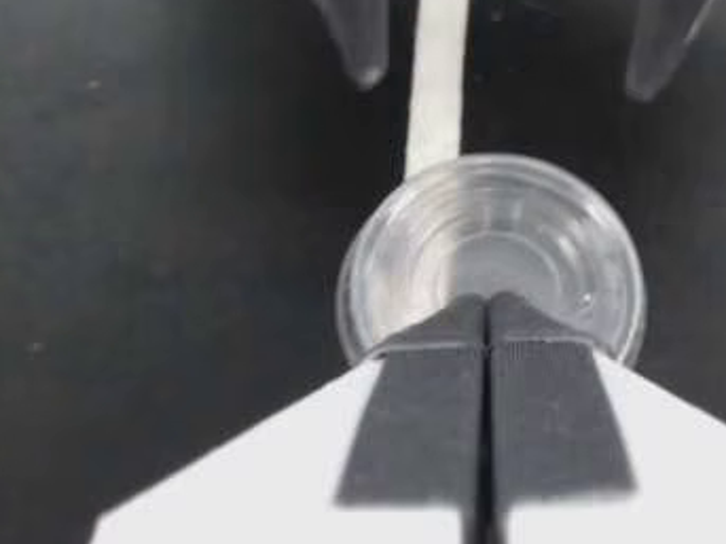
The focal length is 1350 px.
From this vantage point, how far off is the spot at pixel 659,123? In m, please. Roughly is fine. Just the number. 0.24
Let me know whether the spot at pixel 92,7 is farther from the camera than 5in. Yep.
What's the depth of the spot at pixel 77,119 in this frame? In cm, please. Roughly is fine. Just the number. 25
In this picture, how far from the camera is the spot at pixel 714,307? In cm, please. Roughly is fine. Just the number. 23
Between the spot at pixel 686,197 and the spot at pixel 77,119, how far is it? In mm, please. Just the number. 110
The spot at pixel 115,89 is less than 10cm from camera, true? Nope.
